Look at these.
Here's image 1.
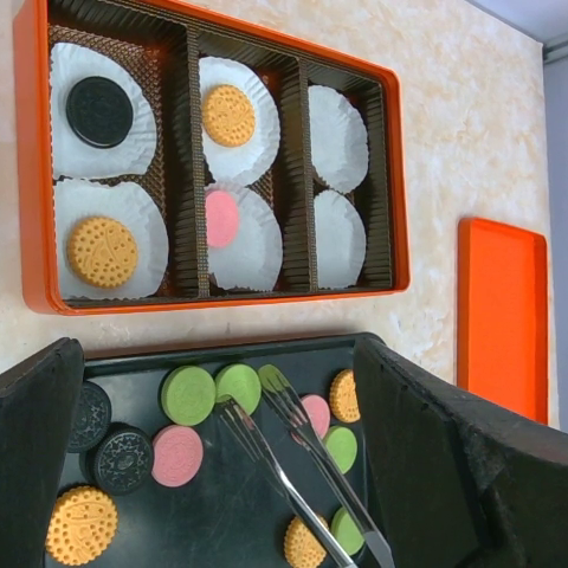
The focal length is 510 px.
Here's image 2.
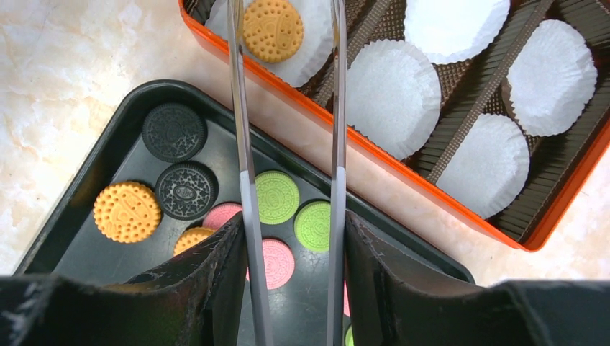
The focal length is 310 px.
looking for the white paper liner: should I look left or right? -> right
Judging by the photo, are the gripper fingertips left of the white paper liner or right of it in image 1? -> right
